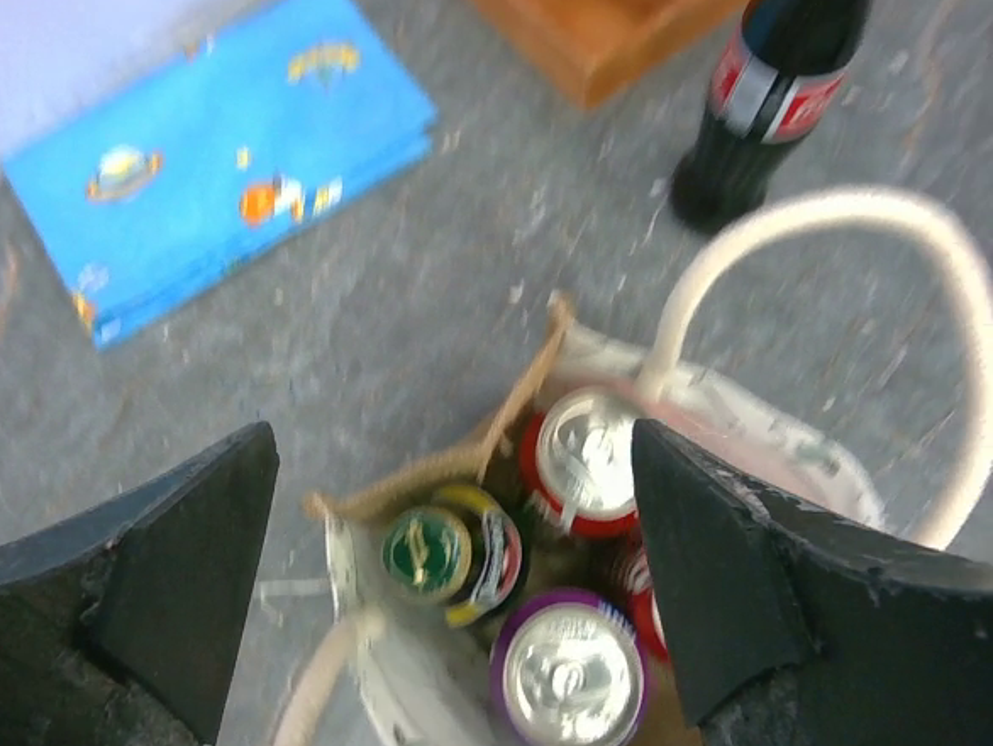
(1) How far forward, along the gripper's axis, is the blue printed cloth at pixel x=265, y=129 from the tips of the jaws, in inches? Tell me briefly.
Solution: Something like 13.9 inches.
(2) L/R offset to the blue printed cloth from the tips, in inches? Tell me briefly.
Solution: Probably 5.4 inches to the left.
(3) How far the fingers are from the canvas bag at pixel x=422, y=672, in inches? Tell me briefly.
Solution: 6.2 inches, roughly.
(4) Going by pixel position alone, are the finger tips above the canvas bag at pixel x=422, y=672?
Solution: Yes.
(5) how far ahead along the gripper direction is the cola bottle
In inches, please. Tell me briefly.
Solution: About 8.3 inches along the axis.
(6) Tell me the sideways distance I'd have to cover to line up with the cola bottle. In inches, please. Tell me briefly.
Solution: I'd say 6.0 inches to the right.
